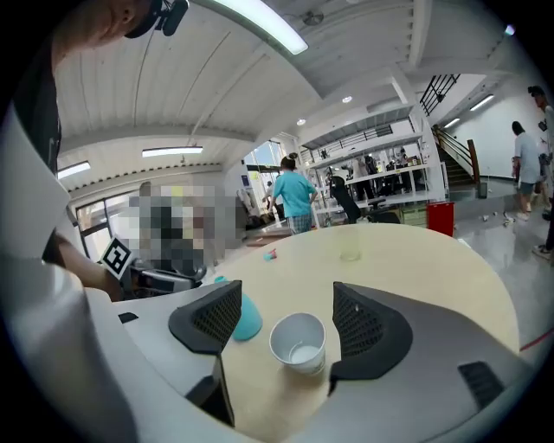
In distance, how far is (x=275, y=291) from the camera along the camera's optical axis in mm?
367

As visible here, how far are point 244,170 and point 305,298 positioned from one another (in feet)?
17.983

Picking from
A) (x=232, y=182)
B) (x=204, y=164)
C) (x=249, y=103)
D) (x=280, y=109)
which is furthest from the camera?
(x=232, y=182)

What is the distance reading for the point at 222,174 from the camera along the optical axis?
4.328 metres

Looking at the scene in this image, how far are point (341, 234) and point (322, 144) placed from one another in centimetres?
221.9

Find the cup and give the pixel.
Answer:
[299,341]

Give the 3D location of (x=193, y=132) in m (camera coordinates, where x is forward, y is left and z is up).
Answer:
(1.777, 1.598, 1.563)

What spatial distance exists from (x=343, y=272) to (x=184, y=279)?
0.404 metres

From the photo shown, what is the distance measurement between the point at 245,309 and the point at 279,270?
27.0cm

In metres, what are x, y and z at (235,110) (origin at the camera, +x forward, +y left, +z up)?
(1.891, 0.878, 2.034)

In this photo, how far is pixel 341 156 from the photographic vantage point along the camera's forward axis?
1724 millimetres

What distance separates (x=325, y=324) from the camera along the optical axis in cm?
21.2

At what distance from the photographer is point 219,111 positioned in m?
1.757

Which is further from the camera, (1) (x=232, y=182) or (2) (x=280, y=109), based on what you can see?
(1) (x=232, y=182)

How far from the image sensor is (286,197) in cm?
144.2

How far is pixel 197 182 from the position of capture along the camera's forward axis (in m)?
3.678

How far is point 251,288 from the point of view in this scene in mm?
406

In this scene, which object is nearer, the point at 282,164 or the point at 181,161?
the point at 282,164
